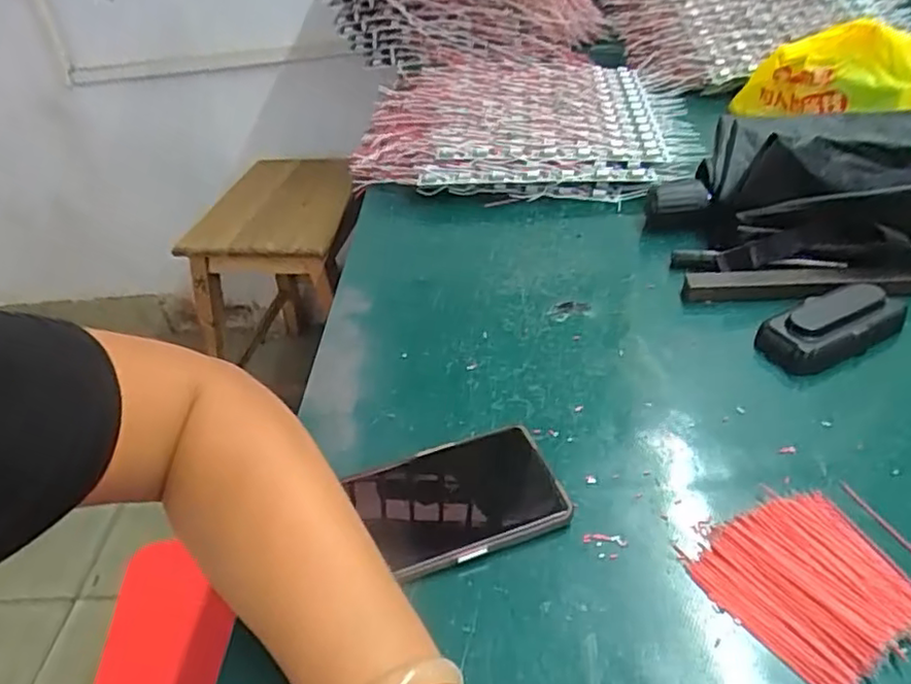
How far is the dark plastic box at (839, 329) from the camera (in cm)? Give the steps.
Endpoints: (766, 359), (901, 299)
True size ≈ 10.6 cm
Size in the image = √((901 − 766)² + (359 − 299)²) = 148 px
Focal length ≈ 650 px
Depth = focal length × true size / size in the image = 650 × 10.6 / 148 = 46.6 cm
